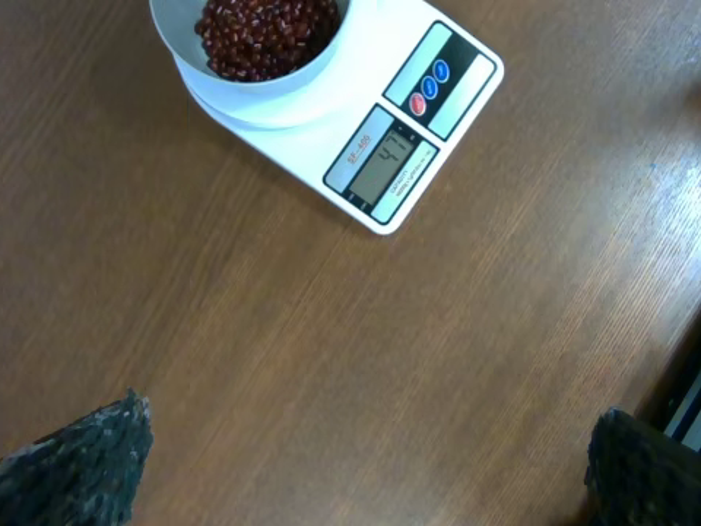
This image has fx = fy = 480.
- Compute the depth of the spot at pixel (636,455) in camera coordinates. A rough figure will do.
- 3 inches
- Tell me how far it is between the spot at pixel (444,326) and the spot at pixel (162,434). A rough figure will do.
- 9 inches
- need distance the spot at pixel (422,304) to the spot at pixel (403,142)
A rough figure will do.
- 5 inches
